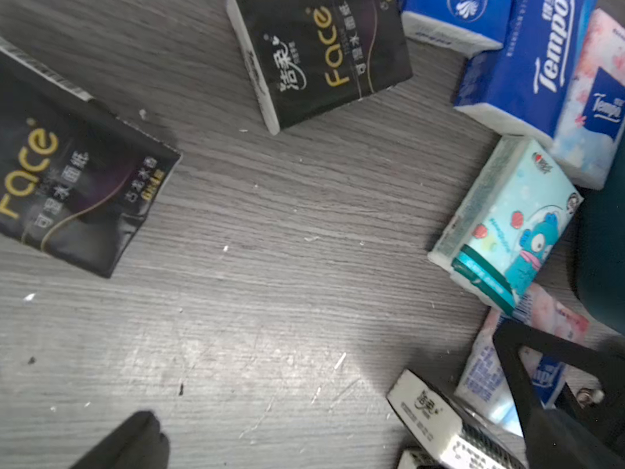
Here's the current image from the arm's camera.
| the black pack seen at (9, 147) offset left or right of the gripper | 3.7in to the left |
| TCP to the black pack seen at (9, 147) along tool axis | 1.7in |
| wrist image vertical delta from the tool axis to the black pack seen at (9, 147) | 2.1in up |
